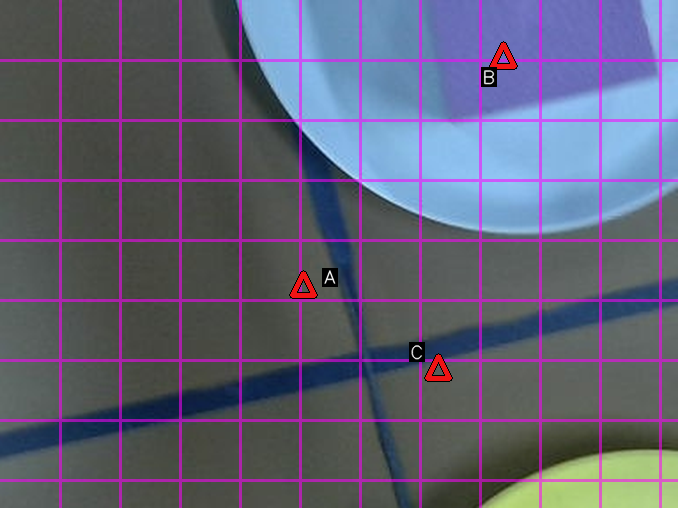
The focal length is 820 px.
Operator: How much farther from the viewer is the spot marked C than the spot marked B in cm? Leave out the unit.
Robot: 8.4
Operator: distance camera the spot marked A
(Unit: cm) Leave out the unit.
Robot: 30.8
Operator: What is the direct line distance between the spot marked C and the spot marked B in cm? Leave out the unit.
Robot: 12.9
